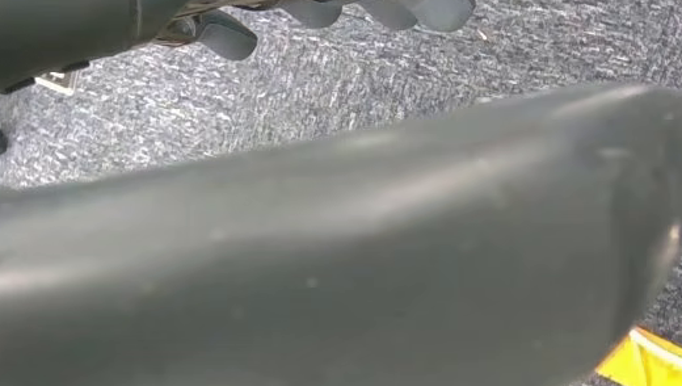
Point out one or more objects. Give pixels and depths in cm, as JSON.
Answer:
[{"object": "carpet", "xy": [573, 1], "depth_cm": 41.7}]

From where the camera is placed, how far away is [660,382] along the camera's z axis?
38.4 centimetres

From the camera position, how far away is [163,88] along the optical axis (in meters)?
0.589

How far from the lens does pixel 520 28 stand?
17.07 inches

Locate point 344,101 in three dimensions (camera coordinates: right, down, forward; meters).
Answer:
(0.003, -0.078, 0.497)

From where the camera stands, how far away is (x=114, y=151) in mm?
617

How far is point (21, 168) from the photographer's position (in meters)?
0.684

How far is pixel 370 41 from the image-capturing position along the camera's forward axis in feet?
1.601

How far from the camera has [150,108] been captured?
59.7cm

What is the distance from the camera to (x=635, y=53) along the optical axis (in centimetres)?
39.8

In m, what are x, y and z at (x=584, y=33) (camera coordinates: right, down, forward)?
(0.174, -0.114, 0.413)

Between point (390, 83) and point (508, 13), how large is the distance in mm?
105
